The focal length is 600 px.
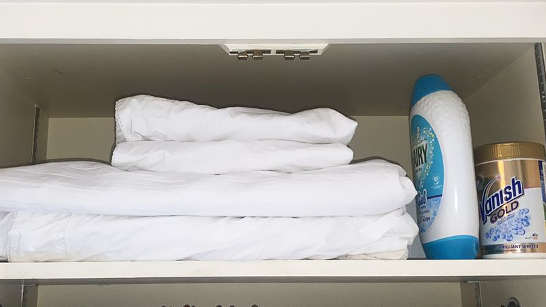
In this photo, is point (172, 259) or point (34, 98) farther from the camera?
point (34, 98)

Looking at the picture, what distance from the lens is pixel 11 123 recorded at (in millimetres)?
951

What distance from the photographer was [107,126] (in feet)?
3.81

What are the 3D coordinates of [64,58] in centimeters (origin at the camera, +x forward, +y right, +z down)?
(84, -29, -13)

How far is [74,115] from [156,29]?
1.72ft

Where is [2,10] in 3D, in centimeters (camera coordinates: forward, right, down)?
(69, -31, -17)

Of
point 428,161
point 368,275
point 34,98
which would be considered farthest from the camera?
point 34,98

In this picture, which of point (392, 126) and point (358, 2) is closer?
point (358, 2)

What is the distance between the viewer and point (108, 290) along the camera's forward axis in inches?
42.8

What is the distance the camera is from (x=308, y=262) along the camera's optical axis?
67cm

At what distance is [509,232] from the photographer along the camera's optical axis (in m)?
0.75

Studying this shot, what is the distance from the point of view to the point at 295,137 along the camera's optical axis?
2.58 feet

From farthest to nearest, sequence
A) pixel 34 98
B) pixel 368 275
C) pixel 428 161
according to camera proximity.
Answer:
pixel 34 98, pixel 428 161, pixel 368 275

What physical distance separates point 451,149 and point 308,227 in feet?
0.74

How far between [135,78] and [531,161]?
58cm

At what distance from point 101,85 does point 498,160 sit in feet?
2.01

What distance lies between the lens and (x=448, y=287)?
111 cm

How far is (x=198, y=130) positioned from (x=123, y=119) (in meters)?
0.10

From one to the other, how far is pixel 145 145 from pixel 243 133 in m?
0.13

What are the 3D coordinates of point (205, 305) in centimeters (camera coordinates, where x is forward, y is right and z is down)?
(108, -12, 27)

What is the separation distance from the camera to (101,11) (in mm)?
693

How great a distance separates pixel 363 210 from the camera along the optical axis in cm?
72

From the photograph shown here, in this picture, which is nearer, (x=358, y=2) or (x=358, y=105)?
(x=358, y=2)
